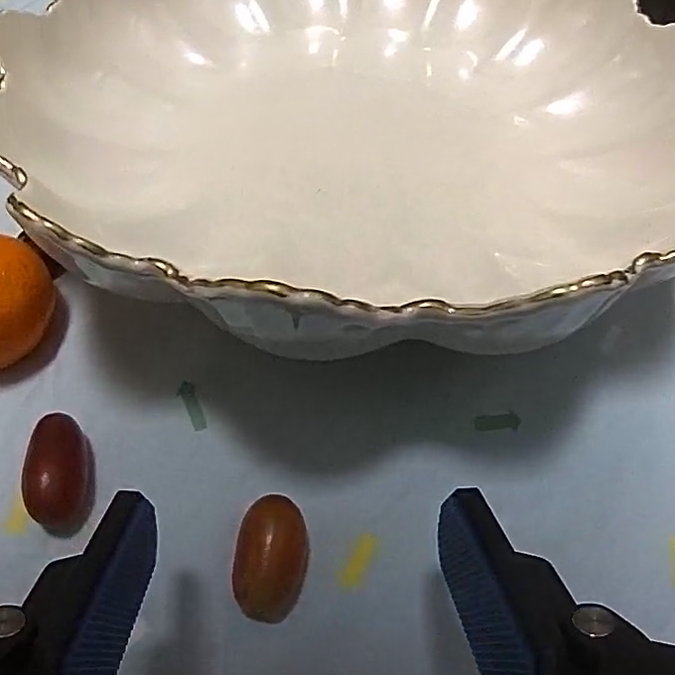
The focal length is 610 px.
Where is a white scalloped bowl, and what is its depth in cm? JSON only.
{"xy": [129, 36], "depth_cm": 25.0}
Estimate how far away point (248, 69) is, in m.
0.272
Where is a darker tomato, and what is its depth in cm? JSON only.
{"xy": [57, 470], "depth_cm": 15.5}
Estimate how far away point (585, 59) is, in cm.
23.7
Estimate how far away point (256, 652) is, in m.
0.142
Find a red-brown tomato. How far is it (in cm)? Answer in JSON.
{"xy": [270, 557], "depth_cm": 14.3}
